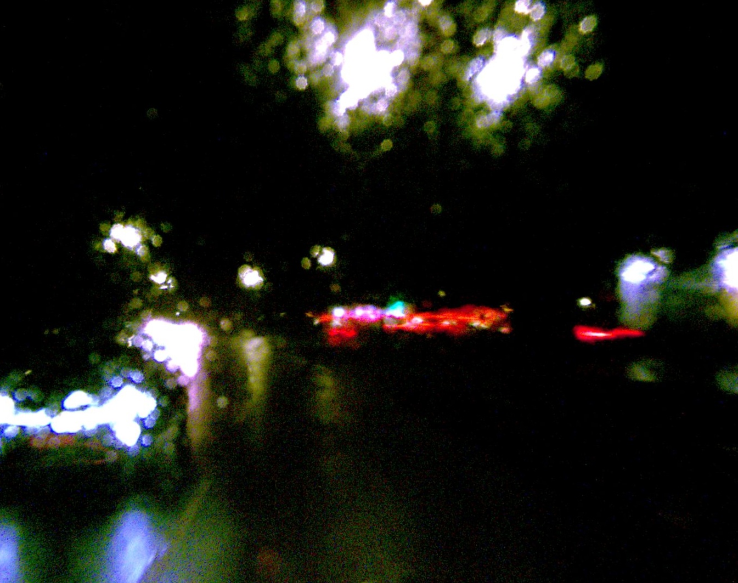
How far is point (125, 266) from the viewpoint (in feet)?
99.2

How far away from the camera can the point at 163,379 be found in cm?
631

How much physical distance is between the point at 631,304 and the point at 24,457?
41566 mm

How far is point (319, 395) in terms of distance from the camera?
39.1ft

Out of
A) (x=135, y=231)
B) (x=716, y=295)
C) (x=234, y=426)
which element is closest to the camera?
(x=234, y=426)

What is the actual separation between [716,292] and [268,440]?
37.3 m

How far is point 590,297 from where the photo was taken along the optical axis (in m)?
24.2

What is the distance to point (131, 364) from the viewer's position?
6.84 meters

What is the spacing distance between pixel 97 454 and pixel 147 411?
0.85m

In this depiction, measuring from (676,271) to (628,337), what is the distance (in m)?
24.7

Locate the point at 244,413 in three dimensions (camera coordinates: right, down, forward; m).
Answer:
(-2.60, 2.48, 9.78)

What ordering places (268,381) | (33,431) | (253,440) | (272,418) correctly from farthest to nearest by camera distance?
(268,381) → (272,418) → (253,440) → (33,431)

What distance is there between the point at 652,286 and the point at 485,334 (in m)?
12.7

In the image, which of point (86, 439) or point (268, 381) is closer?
point (86, 439)

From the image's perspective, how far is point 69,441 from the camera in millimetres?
4798

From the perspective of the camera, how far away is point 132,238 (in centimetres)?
3607

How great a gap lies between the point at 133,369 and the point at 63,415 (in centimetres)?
208

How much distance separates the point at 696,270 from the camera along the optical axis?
123 ft

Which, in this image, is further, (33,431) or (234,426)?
(234,426)

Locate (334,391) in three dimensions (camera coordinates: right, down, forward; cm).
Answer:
(-96, 259, 1273)

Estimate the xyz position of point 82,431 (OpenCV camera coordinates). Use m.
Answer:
(-3.07, 1.48, 4.85)

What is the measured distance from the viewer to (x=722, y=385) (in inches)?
485

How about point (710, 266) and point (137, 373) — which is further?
point (710, 266)
